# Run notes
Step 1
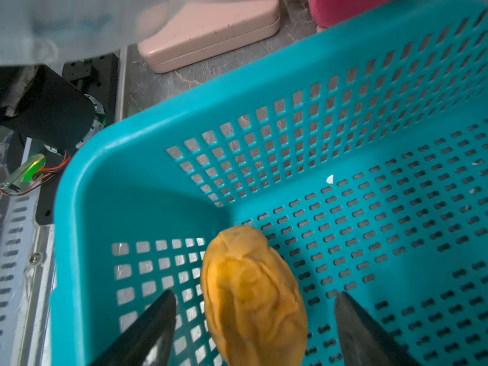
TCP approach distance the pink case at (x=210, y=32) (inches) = 7.9
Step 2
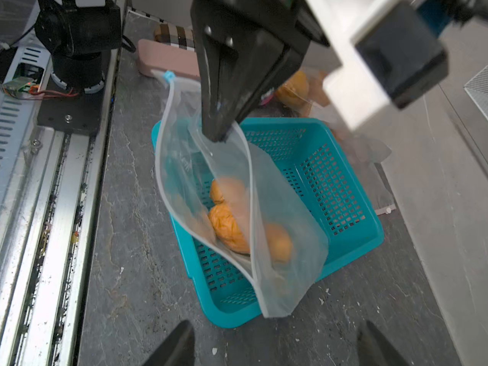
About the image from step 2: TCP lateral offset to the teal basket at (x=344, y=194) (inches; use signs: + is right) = +4.8
